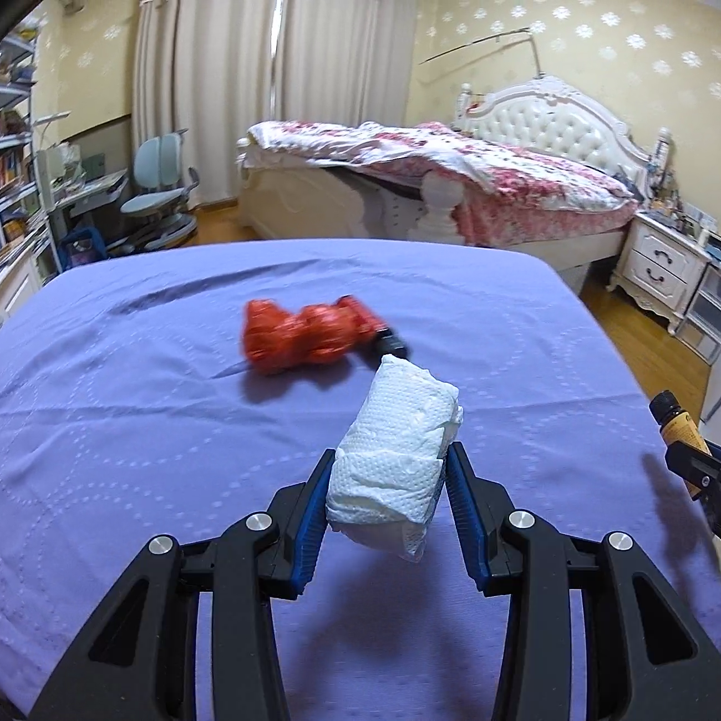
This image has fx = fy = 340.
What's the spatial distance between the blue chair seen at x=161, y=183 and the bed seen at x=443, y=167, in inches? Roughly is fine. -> 87in
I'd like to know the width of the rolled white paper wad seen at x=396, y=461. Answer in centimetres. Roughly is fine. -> 3cm
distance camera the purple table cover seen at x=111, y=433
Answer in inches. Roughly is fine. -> 6in
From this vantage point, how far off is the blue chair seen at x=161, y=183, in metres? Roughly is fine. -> 1.67m
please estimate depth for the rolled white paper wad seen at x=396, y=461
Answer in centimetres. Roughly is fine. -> 10cm
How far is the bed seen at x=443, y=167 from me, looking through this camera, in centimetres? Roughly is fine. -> 57cm
